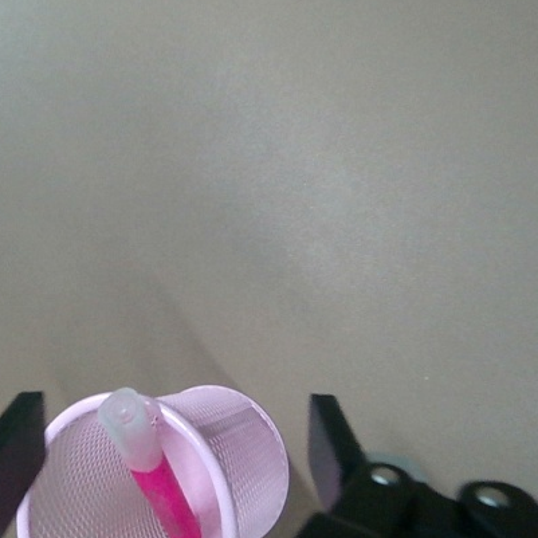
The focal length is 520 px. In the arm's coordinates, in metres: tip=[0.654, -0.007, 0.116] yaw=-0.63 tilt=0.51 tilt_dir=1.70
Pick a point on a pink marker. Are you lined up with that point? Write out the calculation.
Pink marker: at (154, 476)
Where the gripper would land: (219, 422)
Error right in the picture ≈ -0.027 m
Error up in the picture ≈ -0.021 m
Picture right, in the arm's axes = (cos(yaw), sin(yaw)) = (cos(-0.63), sin(-0.63)) = (0.808, -0.589)
Picture up, in the arm's axes = (-sin(yaw), cos(yaw)) = (0.589, 0.808)
Move = error right · picture right + error up · picture up = -0.027 · (0.808, -0.589) + (-0.021) · (0.589, 0.808) = (-0.034, -0.001) m
New position = tip + move = (0.654, -0.007) + (-0.034, -0.001) = (0.620, -0.008) m
Length of the move = √((-0.034)² + (-0.001)²) = 0.034 m
Lined up (within 0.02 m)? 0.034 ≥ 0.02, so no
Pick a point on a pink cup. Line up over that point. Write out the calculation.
Pink cup: at (247, 443)
Where the gripper would land: (219, 422)
Error right in the picture ≈ 0.002 m
Error up in the picture ≈ -0.011 m
Picture right, in the arm's axes = (cos(yaw), sin(yaw)) = (cos(-0.63), sin(-0.63)) = (0.808, -0.589)
Picture up, in the arm's axes = (-sin(yaw), cos(yaw)) = (0.589, 0.808)
Move = error right · picture right + error up · picture up = 0.002 · (0.808, -0.589) + (-0.011) · (0.589, 0.808) = (-0.005, -0.010) m
New position = tip + move = (0.654, -0.007) + (-0.005, -0.010) = (0.649, -0.017) m
Length of the move = √((-0.005)² + (-0.010)²) = 0.011 m
Lined up to begin with (within 0.02 m)? 0.011 < 0.02, so yes
